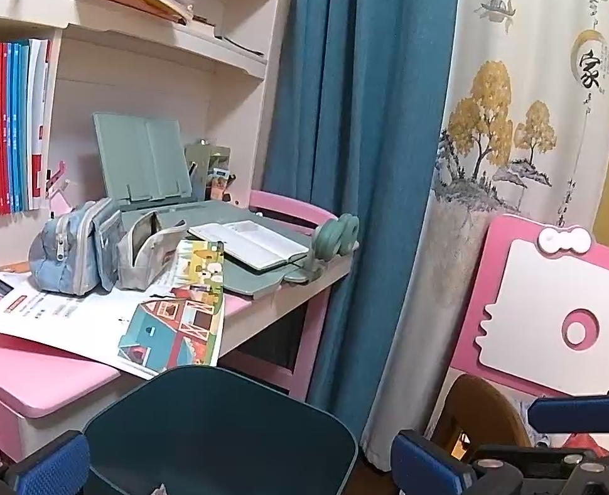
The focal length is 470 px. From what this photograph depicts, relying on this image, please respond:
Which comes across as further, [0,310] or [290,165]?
[290,165]

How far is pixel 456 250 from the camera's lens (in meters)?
1.241

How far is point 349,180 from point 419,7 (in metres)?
0.562

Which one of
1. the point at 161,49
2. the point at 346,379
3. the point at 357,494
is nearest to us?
the point at 161,49

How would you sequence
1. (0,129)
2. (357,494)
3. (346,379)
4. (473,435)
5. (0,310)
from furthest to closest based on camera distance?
(346,379) > (357,494) > (0,129) > (473,435) > (0,310)

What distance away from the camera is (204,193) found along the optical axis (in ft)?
4.541

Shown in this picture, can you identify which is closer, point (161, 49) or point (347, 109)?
point (161, 49)

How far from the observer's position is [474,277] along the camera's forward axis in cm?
125.6

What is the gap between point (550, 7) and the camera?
1.076 m

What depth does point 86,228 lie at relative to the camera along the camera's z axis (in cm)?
53.0

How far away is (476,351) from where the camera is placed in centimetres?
122.9

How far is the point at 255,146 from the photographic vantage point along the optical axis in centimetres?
144.2

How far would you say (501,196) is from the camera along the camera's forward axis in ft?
4.093

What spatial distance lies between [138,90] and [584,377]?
1417mm

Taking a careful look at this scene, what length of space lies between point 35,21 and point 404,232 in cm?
106.2

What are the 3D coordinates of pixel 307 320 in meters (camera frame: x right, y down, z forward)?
(0.012, 0.228, 1.481)

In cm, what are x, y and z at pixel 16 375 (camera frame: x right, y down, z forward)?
(-29.0, 12.2, 39.8)

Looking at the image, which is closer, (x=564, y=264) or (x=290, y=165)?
(x=564, y=264)

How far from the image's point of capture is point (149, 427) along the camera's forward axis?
457 millimetres

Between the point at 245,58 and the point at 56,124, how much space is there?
571 millimetres

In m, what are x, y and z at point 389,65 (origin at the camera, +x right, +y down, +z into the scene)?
(0.258, -0.537, 1.301)

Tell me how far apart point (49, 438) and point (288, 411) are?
255 millimetres

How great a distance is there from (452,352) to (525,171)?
55.6 cm
